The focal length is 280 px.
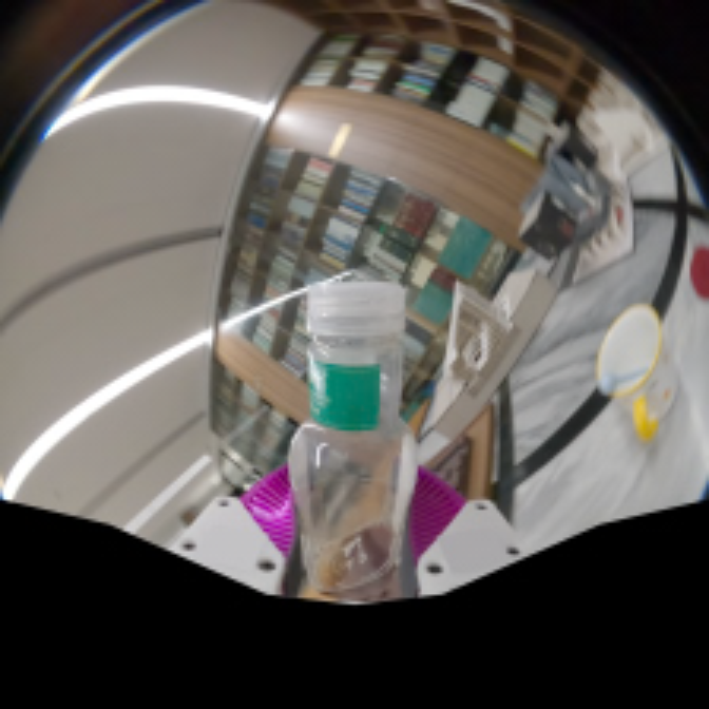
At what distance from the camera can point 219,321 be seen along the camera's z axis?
3.37m

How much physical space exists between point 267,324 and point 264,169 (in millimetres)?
1741

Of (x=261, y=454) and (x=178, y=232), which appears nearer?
(x=178, y=232)

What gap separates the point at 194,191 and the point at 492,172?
2.65 meters

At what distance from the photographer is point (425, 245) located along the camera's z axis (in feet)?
6.57

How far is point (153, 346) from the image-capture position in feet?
8.95

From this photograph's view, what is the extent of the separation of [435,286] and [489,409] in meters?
1.66

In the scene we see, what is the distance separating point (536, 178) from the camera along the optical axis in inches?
53.74

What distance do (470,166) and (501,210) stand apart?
1.350ft

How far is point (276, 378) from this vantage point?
332.0cm

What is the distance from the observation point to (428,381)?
249.7cm

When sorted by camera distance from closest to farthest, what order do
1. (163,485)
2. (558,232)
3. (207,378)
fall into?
1. (558,232)
2. (207,378)
3. (163,485)

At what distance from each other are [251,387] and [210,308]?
1.22m

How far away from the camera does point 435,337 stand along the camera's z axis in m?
2.29

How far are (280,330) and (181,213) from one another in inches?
67.28

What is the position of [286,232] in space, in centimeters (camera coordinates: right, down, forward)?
(-66.8, -117.9, 246.5)

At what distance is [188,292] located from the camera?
280.8 cm

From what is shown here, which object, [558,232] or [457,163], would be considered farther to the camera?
[457,163]

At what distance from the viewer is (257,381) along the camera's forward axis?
137.79 inches

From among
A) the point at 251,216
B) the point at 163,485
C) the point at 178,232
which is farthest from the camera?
the point at 163,485

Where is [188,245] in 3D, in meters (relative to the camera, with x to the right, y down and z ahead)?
(-1.782, -1.158, 2.398)

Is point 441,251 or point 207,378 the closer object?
point 441,251

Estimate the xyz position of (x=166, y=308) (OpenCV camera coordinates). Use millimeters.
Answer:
(-2183, -520, 2623)
